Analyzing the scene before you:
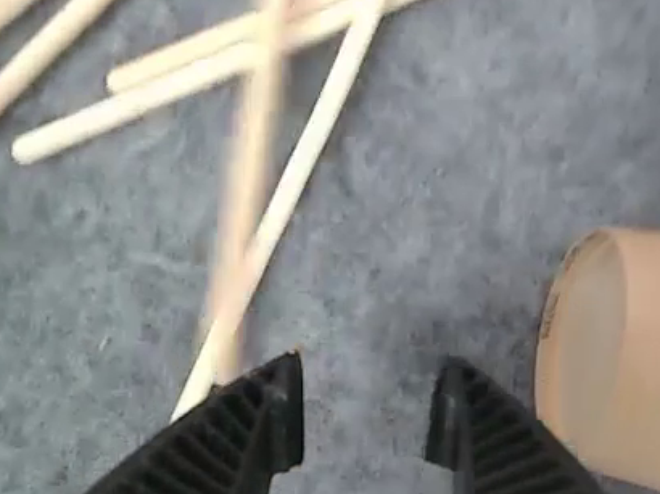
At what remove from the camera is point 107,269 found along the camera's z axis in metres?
0.172

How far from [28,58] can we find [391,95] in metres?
0.082

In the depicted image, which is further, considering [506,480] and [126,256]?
[126,256]

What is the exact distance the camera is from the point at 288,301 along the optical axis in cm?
17.8

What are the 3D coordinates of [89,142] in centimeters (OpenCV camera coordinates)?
(-5.5, -2.4, 17.0)

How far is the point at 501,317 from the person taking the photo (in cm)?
18.5

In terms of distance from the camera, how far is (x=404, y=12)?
177 mm

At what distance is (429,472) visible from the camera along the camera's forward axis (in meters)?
0.185

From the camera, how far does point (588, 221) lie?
18.6 cm

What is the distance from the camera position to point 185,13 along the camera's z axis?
17.0 cm

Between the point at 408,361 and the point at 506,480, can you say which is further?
the point at 408,361

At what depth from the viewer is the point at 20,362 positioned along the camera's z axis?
0.172m

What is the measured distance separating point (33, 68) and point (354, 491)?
0.126m

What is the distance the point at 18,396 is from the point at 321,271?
0.076m

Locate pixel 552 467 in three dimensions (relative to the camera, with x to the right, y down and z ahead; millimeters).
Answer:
(31, 31, 99)

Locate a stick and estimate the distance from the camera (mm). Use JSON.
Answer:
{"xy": [316, 153], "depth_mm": 169}

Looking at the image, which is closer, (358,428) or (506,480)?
(506,480)

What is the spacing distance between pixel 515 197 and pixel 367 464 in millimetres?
78
